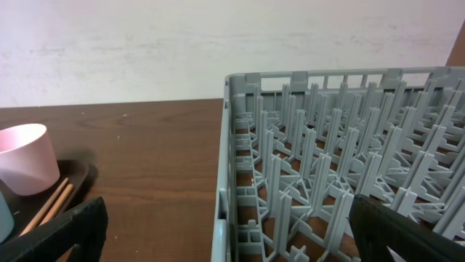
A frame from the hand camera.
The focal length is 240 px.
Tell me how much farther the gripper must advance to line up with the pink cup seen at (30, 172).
Around 19.1 centimetres forward.
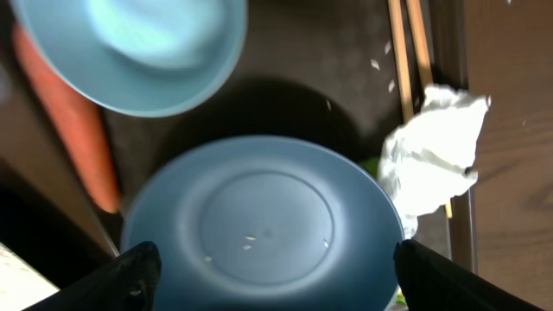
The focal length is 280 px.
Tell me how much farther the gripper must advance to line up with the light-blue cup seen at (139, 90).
Around 10.9 centimetres forward.
